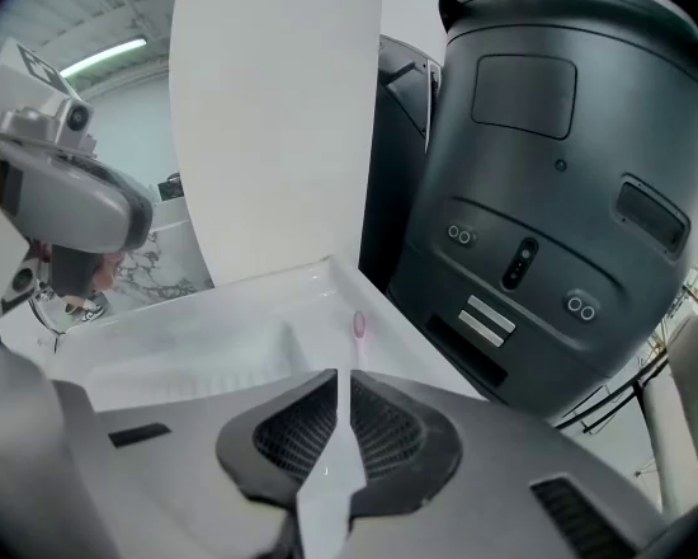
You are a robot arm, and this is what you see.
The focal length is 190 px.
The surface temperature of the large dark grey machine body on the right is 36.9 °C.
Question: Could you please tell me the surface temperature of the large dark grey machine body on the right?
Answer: Its surface temperature is 36.9 °C.

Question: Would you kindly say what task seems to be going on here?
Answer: The robot seems to be handling a slim, pale item with a pink tip over a white bin or tray.

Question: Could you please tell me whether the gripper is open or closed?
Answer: The gripper's jaws are nearly closed, with a slim, pale object between them.

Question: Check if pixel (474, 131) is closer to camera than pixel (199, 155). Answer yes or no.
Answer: No.

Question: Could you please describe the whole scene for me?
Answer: A gripper with dark textured pads is seen close up at the bottom, in front of a white bin or tray and a tall white panel. A large dark grey machine body with round ports and silver bars stands on the right, and part of a light grey robot arm is on the left. A bright strip light hangs from the ceiling in the background.

